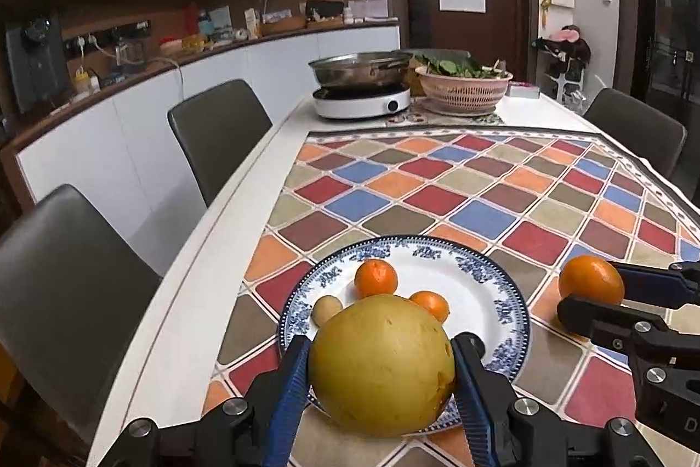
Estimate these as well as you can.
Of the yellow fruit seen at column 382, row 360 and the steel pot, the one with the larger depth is the steel pot.
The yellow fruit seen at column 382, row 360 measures 1.8 in across.
